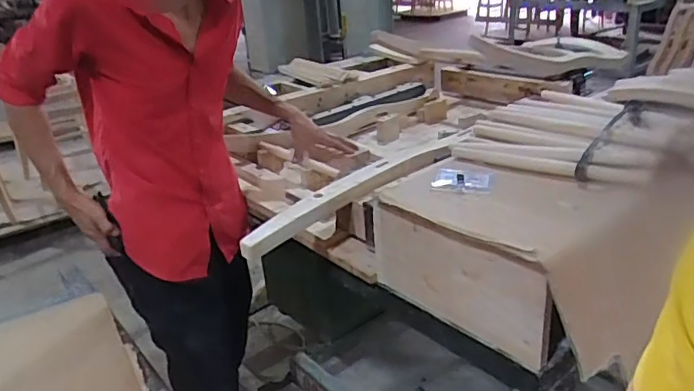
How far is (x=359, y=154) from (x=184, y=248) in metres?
0.452

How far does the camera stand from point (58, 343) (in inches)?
44.68

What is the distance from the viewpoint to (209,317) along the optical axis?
45.99 inches

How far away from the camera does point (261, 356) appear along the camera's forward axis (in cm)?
203.6

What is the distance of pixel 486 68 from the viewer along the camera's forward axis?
1.631 m

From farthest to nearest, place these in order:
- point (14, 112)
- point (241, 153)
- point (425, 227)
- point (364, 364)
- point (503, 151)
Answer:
1. point (364, 364)
2. point (241, 153)
3. point (14, 112)
4. point (503, 151)
5. point (425, 227)

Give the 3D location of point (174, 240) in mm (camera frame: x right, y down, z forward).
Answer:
(-340, 89, 1101)

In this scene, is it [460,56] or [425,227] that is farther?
[460,56]

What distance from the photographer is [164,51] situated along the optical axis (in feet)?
3.384

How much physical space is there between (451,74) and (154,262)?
104.1cm

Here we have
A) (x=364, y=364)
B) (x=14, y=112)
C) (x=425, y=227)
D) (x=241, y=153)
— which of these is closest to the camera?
(x=425, y=227)

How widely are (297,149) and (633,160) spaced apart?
74.3 centimetres

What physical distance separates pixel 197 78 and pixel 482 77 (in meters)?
0.886

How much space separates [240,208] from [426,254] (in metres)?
0.510

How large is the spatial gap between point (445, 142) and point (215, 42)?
49.9 cm

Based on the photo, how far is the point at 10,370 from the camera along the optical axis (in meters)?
1.093

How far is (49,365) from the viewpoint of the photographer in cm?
109.6

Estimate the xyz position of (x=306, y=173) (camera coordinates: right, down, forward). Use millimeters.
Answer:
(-92, -50, 1258)

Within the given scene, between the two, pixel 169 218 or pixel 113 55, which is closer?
pixel 113 55

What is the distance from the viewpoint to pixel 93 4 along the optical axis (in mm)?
984

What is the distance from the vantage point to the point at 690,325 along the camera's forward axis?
284 mm

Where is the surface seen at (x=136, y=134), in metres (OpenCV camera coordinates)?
(-0.393, -0.114, 1.042)

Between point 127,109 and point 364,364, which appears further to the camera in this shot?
point 364,364
